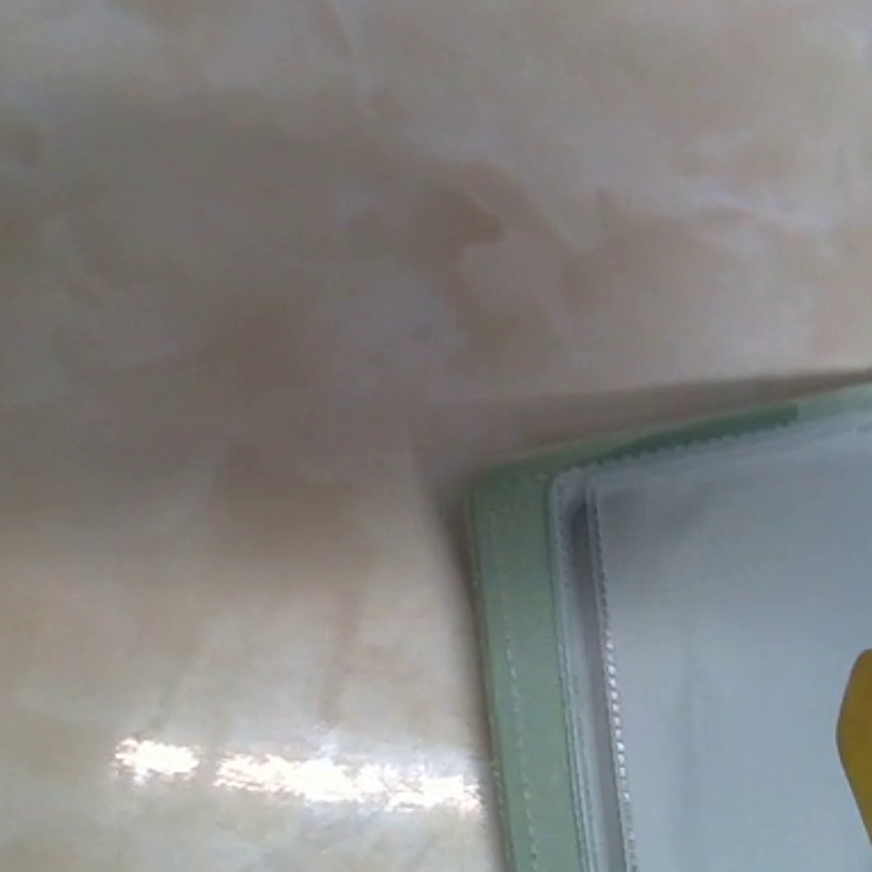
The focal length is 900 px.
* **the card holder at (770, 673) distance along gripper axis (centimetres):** 4
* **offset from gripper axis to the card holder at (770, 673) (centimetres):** right by 6; down by 4
